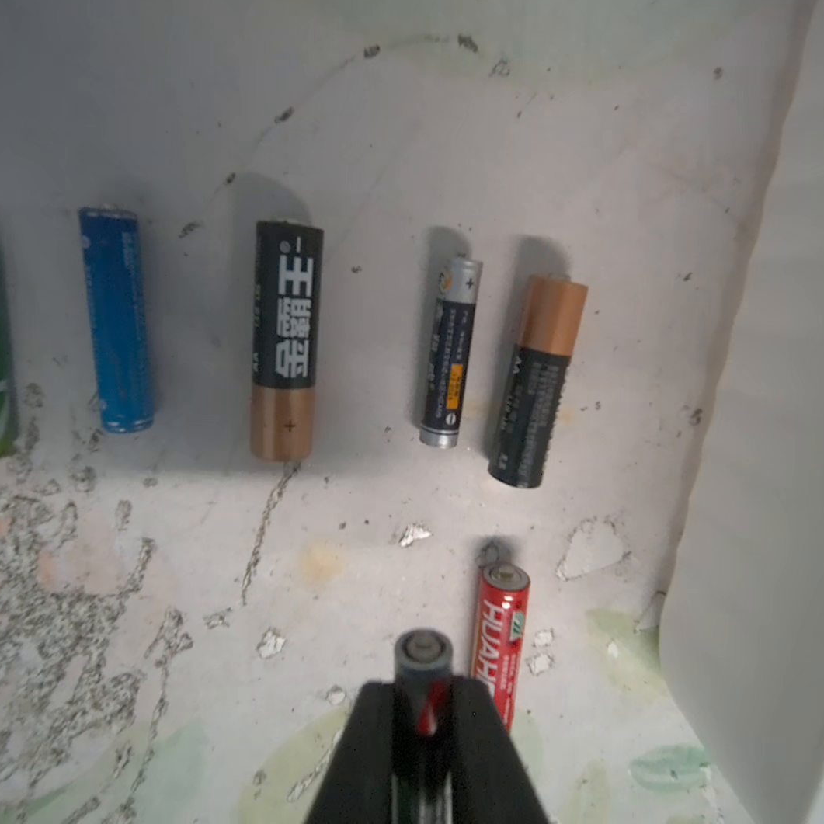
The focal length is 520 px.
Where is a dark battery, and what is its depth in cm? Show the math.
Location: (290, 246)
Opposite edges: (280, 460), (290, 223)
Size in pixels = √((290 − 280)² + (460 − 223)²) = 237 px
True size ≈ 4.9 cm
Depth = focal length × true size ÷ size in pixels = 520 × 4.9 ÷ 237 = 10.8 cm
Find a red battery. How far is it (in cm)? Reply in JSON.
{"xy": [502, 579], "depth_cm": 14.2}
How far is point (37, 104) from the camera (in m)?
0.105
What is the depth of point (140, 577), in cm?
13.2
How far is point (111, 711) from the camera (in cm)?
14.0
